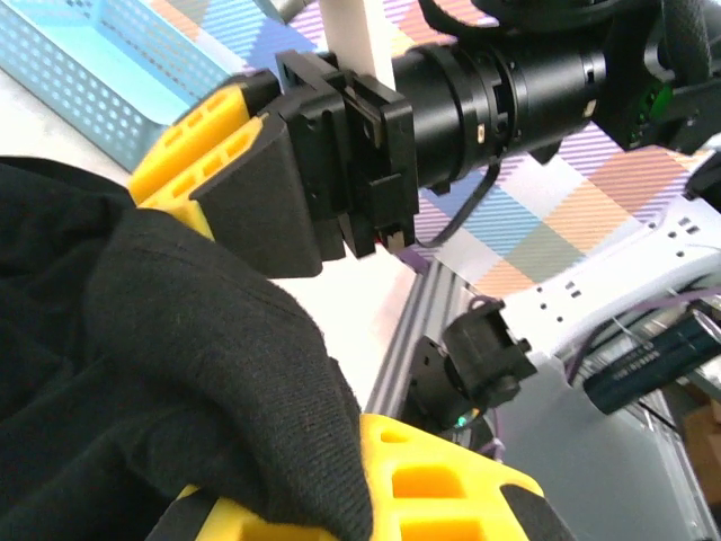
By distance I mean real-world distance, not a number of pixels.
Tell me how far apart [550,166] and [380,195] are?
1.911ft

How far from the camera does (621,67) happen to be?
186mm

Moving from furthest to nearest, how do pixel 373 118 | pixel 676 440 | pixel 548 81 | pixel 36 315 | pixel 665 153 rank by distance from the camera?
pixel 676 440
pixel 665 153
pixel 36 315
pixel 548 81
pixel 373 118

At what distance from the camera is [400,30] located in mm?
619

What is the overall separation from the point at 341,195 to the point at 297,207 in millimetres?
20

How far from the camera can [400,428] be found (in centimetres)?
8.2

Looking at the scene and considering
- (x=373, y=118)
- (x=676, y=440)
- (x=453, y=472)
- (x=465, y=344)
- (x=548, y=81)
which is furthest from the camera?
(x=676, y=440)

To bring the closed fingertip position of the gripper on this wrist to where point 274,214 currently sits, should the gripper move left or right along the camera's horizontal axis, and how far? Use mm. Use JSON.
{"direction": "left", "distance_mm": 28}

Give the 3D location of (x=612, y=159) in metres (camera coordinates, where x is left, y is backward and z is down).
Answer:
(-0.364, -0.618, -0.159)

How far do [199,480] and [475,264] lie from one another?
0.730 metres

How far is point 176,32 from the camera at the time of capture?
2.012 feet

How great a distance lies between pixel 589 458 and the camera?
24.34 inches

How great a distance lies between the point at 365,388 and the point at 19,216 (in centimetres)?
35.4

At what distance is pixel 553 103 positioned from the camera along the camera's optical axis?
0.183 meters

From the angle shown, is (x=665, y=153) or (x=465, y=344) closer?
(x=465, y=344)

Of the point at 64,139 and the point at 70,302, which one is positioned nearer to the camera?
the point at 70,302

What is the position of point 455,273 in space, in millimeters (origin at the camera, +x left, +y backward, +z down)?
(-178, -775, 2)

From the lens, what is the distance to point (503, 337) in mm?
415

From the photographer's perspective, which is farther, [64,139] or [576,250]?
[576,250]

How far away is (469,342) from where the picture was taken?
42.8cm

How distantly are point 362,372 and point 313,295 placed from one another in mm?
109

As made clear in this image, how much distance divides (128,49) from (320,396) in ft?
2.460

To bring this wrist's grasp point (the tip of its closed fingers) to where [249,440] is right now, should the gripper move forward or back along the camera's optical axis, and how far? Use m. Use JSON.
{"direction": "back", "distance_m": 0.028}

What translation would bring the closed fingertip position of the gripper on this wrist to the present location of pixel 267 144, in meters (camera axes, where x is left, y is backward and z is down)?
(0.027, -0.043, -0.074)

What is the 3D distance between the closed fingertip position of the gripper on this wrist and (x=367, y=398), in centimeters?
39.2

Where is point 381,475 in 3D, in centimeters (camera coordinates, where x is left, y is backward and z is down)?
(-0.4, -6.6, 3.1)

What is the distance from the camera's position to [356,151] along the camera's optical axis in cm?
15.4
